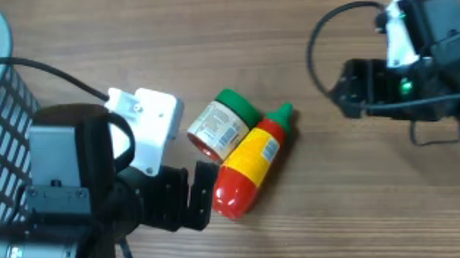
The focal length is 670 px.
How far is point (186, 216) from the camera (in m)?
0.67
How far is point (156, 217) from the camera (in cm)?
64.9
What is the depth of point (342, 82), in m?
0.79
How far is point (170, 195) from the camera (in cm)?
63.8
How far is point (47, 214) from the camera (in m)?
0.52
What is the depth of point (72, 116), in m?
0.53
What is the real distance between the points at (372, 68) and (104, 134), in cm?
32.0
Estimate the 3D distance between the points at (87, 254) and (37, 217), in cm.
7.0
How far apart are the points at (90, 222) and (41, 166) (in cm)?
5.6
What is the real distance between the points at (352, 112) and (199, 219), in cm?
21.6
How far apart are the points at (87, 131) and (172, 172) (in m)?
0.12
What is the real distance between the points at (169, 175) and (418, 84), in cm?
27.4
